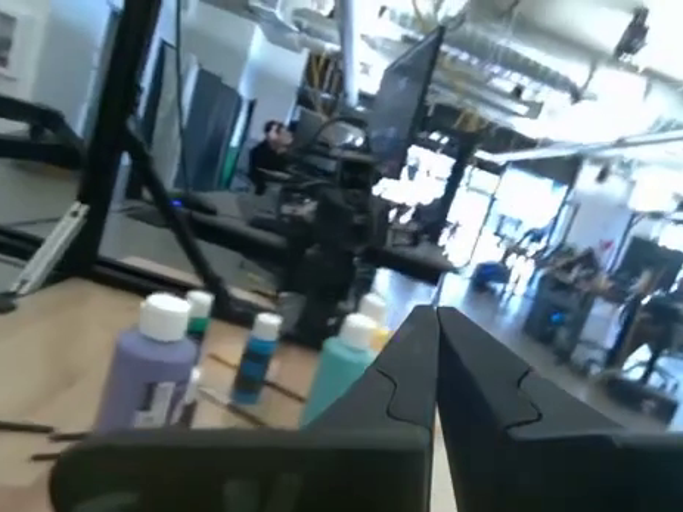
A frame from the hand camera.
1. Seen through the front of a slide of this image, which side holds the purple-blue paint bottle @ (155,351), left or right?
left
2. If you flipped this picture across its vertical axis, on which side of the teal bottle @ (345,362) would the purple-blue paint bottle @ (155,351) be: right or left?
right
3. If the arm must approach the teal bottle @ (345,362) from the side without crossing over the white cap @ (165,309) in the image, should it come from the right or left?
right
